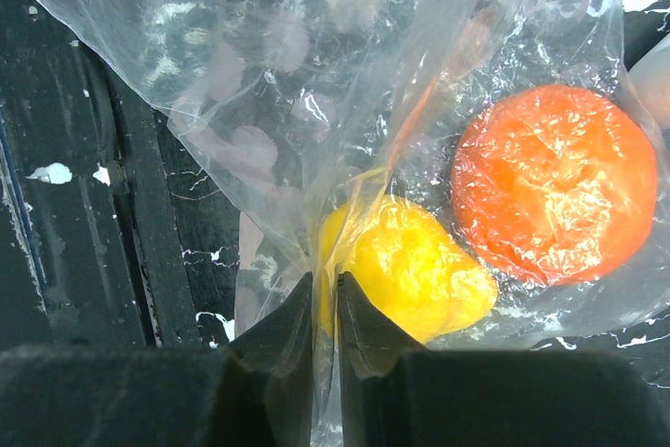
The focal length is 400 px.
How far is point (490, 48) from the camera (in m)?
0.192
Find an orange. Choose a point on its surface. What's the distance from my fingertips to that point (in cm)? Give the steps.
Where the fingertips would meet: at (326, 279), depth ≈ 14.9 cm
Orange: at (554, 169), depth ≈ 15.3 cm
Ahead = object depth − fingertip depth = 15.3 − 14.9 = 0.4 cm
Right of the fingertips ≈ 8.7 cm
Down from the fingertips ≈ -4.1 cm
Distance = √(ahead² + right² + down²) = √(0.4² + 8.7² + (-4.1)²) = 9.6 cm
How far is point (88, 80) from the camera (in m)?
0.229
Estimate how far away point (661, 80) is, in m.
0.149
